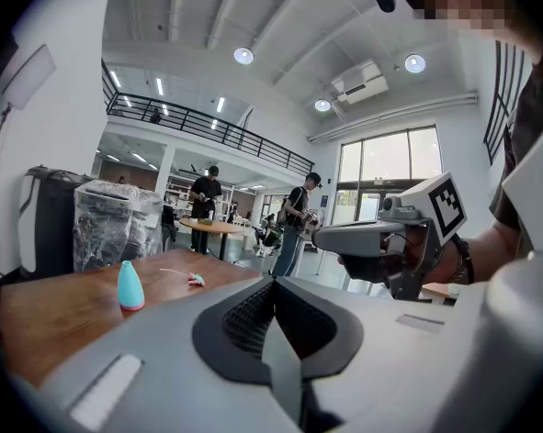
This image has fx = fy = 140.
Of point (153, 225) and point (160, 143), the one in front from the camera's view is point (153, 225).
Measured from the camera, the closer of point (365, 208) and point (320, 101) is point (320, 101).
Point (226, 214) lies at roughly 4.13 meters from the camera.
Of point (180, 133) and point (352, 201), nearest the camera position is point (180, 133).
